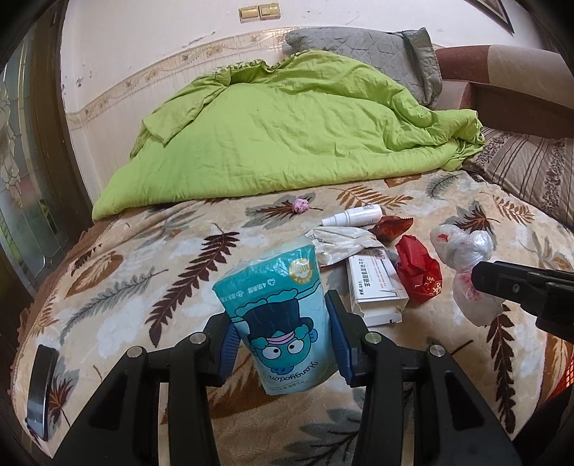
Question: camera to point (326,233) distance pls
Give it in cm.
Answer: About 26.1 cm.

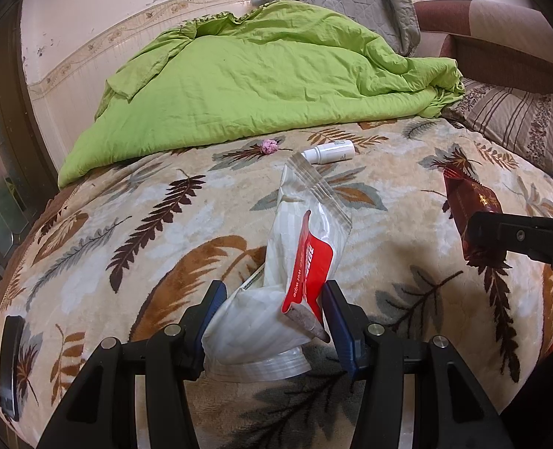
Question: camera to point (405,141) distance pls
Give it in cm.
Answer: About 37.3 cm.

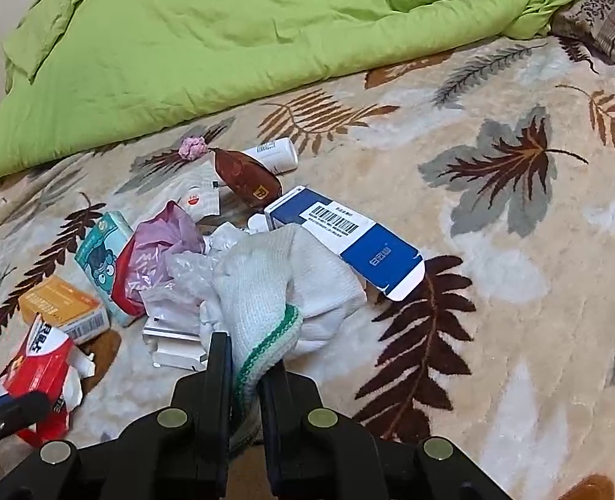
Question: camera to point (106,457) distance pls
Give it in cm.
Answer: About 6.2 cm.

